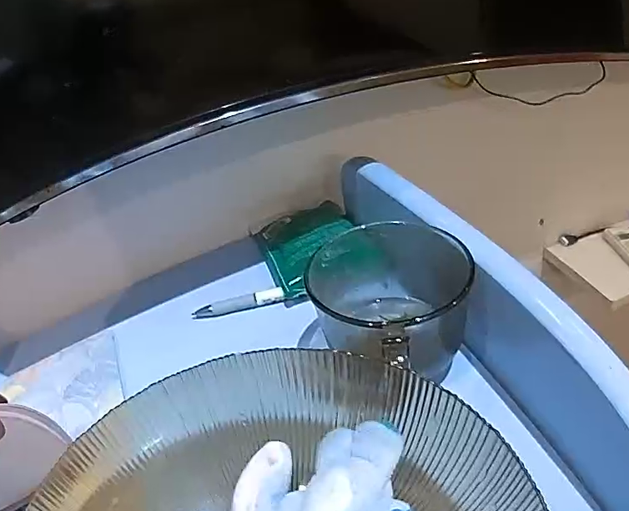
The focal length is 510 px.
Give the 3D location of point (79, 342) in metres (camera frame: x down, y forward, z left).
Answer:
(0.071, 0.440, 0.218)

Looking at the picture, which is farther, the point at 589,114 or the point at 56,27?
the point at 589,114

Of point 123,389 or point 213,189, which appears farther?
point 213,189

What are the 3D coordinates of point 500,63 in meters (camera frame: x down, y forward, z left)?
(-0.178, 0.414, -0.157)

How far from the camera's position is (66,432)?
1.038 ft

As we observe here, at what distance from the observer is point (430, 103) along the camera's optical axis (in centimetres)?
53.0

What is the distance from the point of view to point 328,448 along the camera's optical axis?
260mm

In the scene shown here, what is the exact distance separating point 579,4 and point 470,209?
0.299 m

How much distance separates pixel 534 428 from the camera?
29.9 cm

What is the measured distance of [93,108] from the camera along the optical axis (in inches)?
12.36

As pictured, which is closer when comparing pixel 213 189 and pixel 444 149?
pixel 213 189

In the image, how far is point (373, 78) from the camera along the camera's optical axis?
0.382 metres

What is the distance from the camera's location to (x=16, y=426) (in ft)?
0.914

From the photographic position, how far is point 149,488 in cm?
27.1

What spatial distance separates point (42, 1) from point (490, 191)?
1.745ft

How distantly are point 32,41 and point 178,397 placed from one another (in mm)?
248

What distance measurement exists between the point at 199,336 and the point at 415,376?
0.700 feet
